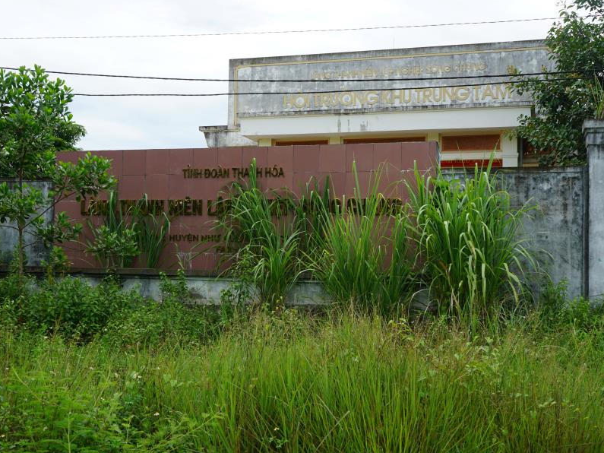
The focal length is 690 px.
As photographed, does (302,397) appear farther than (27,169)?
No

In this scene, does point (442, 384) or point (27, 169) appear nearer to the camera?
point (442, 384)

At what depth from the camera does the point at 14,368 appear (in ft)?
12.7

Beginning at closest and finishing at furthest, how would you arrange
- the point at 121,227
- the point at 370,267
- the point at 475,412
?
the point at 475,412 → the point at 370,267 → the point at 121,227

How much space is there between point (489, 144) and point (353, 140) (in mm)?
3635

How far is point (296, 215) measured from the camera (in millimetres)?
8375

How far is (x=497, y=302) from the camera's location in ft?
23.4

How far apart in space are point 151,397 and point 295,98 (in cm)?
1563

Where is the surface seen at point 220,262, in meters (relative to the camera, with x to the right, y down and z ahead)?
(-0.99, 0.44, 8.40)

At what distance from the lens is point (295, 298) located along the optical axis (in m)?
7.96

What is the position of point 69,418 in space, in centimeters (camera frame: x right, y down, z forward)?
(-111, 92, 330)

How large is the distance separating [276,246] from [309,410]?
444 cm

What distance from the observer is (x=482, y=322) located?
6.06 m

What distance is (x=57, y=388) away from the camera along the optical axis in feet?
12.4

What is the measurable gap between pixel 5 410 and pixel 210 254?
5.16m

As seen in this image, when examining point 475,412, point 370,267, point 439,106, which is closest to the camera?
point 475,412

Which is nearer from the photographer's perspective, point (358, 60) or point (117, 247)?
point (117, 247)

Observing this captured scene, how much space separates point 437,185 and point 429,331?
2.68m

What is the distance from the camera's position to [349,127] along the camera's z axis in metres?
18.3

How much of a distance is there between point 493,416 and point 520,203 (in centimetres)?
531

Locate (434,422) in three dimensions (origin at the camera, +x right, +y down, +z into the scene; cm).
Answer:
(68, 101, 352)

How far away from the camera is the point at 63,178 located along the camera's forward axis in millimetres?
7808

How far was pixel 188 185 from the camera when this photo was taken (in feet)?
29.4
